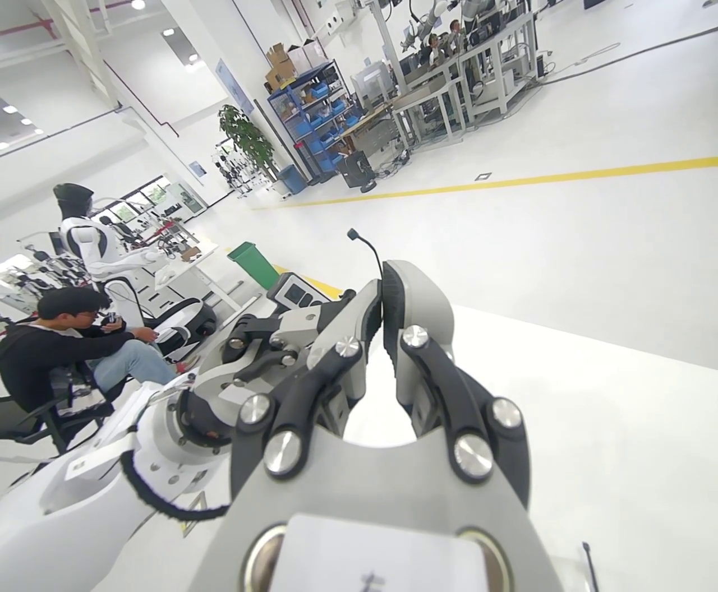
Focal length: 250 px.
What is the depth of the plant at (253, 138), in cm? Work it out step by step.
Physical size ≈ 54.0 cm
Edge pixels: (241, 151), (261, 132)
Apparent size = √((261 − 241)² + (151 − 132)²) = 28 px
Depth = focal length × physical size / apparent size = 250 × 54.0 / 28 = 482.1 cm
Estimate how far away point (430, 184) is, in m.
2.713
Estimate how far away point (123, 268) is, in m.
1.934
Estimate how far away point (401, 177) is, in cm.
329.7
